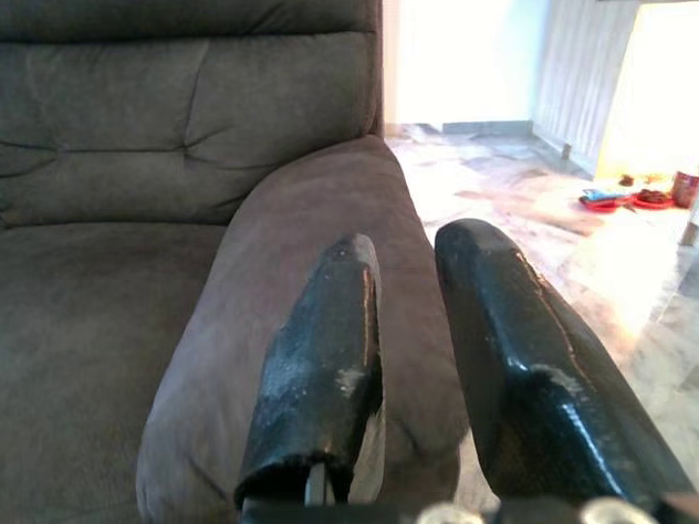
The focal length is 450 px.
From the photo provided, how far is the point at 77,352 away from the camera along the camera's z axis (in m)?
0.476

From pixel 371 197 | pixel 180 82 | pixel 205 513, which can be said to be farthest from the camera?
pixel 180 82

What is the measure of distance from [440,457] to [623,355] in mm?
1013

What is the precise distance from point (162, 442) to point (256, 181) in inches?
20.67

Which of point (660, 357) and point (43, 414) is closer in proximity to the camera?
point (43, 414)

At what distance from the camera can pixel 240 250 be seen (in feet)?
1.692

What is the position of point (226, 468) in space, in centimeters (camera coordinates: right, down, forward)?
(-8.2, 13.7, 29.5)

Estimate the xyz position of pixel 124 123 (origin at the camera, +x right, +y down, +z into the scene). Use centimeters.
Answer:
(-39.7, -24.5, 77.2)

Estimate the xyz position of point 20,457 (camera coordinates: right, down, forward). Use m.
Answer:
(-0.295, 0.175, 0.399)

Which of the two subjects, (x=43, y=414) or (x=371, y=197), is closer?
(x=43, y=414)

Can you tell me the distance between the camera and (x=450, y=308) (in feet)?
0.289

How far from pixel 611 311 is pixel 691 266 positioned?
441 millimetres

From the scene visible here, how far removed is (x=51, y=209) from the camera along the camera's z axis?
2.702ft

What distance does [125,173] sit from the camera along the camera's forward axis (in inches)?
31.10

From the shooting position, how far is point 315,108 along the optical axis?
2.445ft

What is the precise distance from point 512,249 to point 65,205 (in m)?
0.930

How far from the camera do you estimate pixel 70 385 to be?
443 millimetres

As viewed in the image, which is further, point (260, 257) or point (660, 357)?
point (660, 357)

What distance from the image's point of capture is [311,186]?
1.968 feet

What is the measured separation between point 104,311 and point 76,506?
224mm

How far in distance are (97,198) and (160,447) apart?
63.3cm

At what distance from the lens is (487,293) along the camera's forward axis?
0.220ft

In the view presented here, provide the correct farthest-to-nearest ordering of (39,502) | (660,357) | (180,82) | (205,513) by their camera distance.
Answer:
(660,357) → (180,82) → (39,502) → (205,513)
